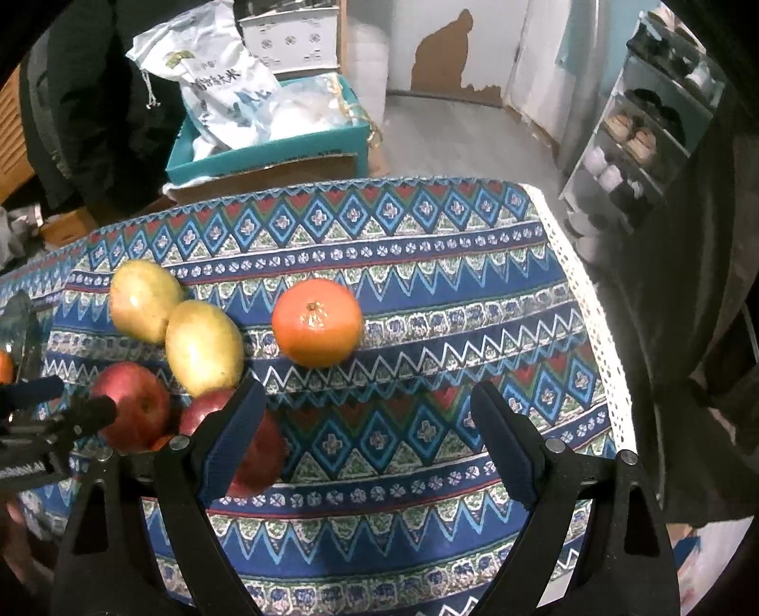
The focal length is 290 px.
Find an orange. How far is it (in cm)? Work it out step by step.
Location: (317, 321)
Edges: (272, 323), (363, 323)
Size in pixels = 363 − 272 = 91 px
Real size ≈ 6.4 cm
Depth = focal length × real size ÷ size in pixels = 290 × 6.4 ÷ 91 = 20.4 cm
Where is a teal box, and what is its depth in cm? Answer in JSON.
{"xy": [351, 138], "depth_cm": 42.1}
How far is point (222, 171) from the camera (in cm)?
40.0
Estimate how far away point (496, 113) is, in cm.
126.4
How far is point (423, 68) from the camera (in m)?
1.134
